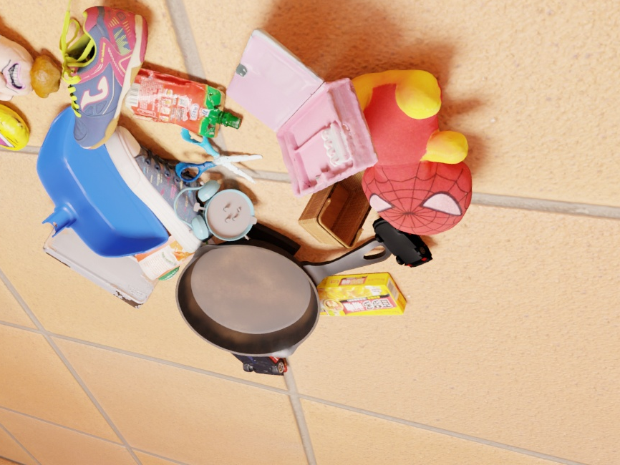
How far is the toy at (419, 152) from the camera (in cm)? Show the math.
Edges: (406, 70), (421, 235)
Real span ~ 18.7 cm
Span in the image = sqrt((421 - 406)**2 + (235 - 70)**2) = 166 px
Focal length ~ 660 px
Distance from the camera = focal length * real span / span in the image = 660 * 18.7 / 166 = 74.3 cm
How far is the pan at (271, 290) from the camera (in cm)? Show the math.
Edges: (188, 265), (389, 256)
Real span ~ 31.2 cm
Span in the image = sqrt((389 - 188)**2 + (265 - 256)**2) = 201 px
Distance from the camera = focal length * real span / span in the image = 660 * 31.2 / 201 = 102.4 cm
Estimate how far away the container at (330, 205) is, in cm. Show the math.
Edges: (350, 176), (350, 247)
Real span ~ 9.1 cm
Span in the image = 247 - 176 = 71 px
Distance from the camera = focal length * real span / span in the image = 660 * 9.1 / 71 = 84.6 cm
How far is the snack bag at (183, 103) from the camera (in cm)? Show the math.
Edges: (131, 88), (241, 121)
Real span ~ 15.1 cm
Span in the image = sqrt((241 - 131)**2 + (121 - 88)**2) = 115 px
Distance from the camera = focal length * real span / span in the image = 660 * 15.1 / 115 = 86.7 cm
